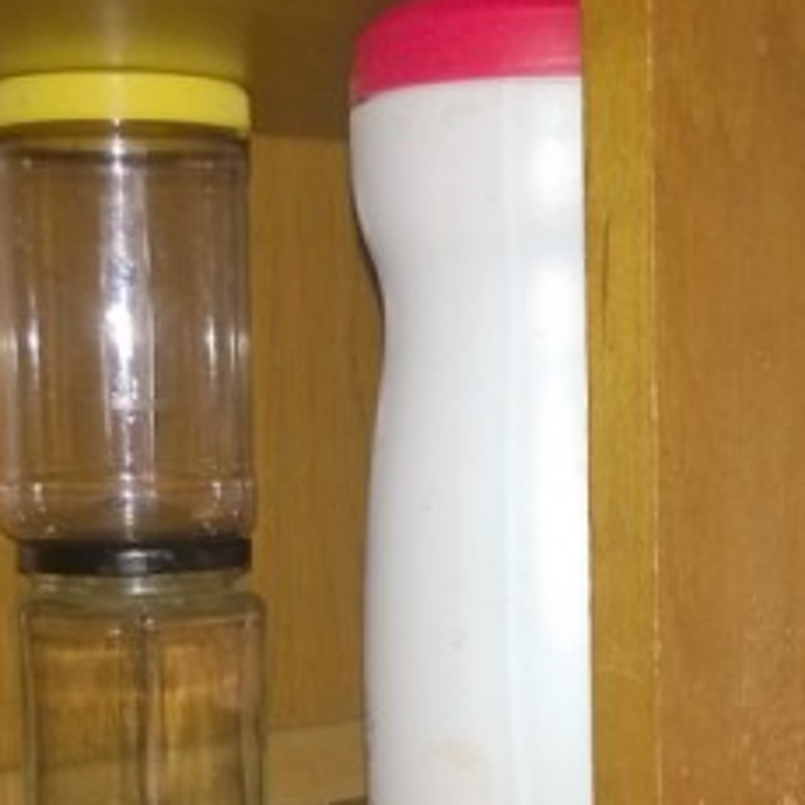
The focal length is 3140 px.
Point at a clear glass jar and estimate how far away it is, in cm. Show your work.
Pixel: (120, 306)
Endpoints: (113, 75), (131, 540)
Apparent size = √((131 − 113)² + (540 − 75)²) = 465 px
Physical size ≈ 14.2 cm
Distance from the camera = focal length × physical size / apparent size = 3140 × 14.2 / 465 = 95.9 cm
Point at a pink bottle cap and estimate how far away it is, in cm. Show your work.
Pixel: (474, 36)
Endpoints: (355, 61), (579, 15)
Apparent size = √((579 − 355)² + (61 − 15)²) = 229 px
Physical size ≈ 5.3 cm
Distance from the camera = focal length × physical size / apparent size = 3140 × 5.3 / 229 = 72.7 cm
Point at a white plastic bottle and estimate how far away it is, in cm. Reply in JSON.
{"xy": [477, 516], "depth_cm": 74.5}
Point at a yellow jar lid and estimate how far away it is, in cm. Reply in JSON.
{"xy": [117, 99], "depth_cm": 83.2}
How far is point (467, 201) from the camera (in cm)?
74.2
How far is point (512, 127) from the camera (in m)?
0.735
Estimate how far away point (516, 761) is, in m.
0.744
